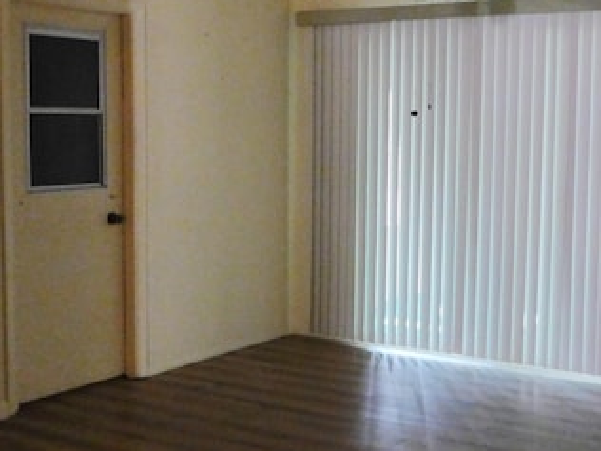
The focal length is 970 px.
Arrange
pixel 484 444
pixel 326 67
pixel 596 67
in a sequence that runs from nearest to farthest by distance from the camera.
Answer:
pixel 484 444 < pixel 596 67 < pixel 326 67

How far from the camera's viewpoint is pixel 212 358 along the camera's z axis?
19.4 ft

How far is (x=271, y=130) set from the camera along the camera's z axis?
249 inches

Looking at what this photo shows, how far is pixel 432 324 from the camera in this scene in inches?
235

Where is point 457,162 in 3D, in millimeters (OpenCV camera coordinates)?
(940, -376, 5767)

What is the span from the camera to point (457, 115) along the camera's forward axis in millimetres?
5738

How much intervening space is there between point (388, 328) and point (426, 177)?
996 mm

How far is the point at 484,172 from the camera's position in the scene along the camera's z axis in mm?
5676

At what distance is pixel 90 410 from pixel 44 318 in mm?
539

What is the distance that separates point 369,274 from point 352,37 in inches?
59.6

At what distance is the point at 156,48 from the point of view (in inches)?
213

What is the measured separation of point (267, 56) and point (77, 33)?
57.3 inches

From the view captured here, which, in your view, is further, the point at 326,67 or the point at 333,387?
the point at 326,67

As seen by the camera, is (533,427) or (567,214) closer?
(533,427)

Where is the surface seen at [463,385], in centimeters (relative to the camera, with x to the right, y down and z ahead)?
(90, 88, 533)

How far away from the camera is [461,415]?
4775 millimetres

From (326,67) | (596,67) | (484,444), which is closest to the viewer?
(484,444)

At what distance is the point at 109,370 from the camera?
17.9 feet

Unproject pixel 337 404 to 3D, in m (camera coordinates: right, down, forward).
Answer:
(0.19, 0.91, 4.98)

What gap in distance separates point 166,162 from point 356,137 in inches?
51.0

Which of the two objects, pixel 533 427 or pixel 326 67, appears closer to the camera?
pixel 533 427

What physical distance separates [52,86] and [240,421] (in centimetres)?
194

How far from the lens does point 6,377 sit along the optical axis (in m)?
4.77
